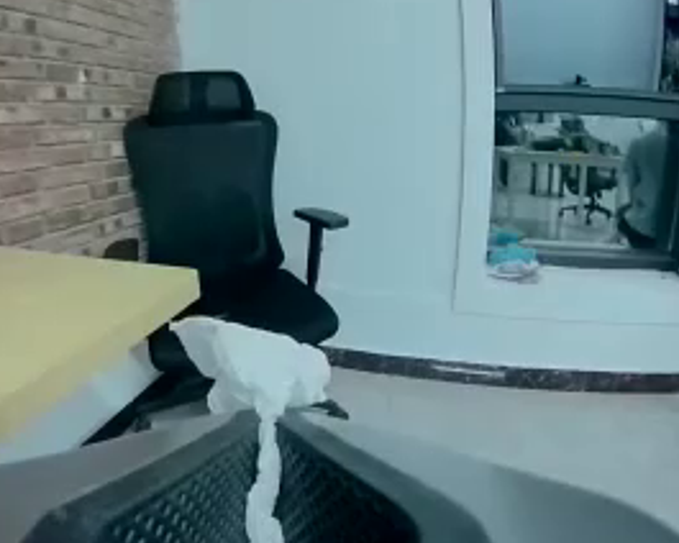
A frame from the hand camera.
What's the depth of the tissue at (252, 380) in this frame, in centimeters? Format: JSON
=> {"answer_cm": 12.2}
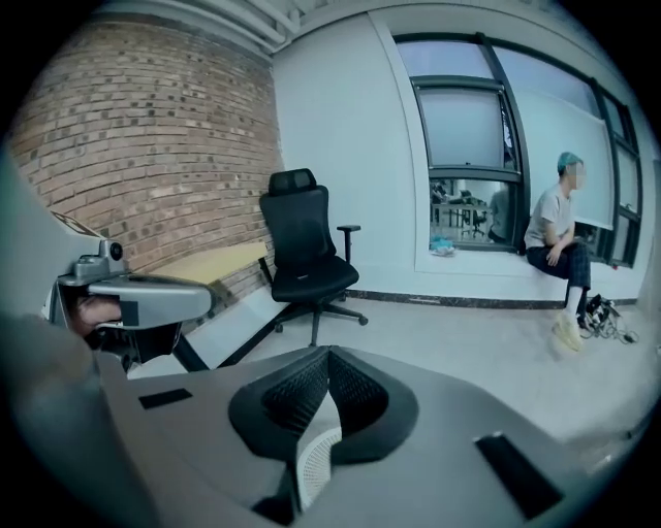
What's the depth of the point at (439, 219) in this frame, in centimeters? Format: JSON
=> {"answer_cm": 123.6}
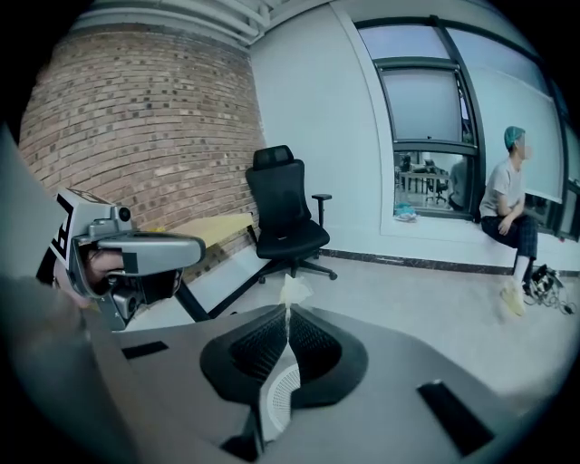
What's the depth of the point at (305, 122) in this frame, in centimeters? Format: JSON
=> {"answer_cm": 99.9}
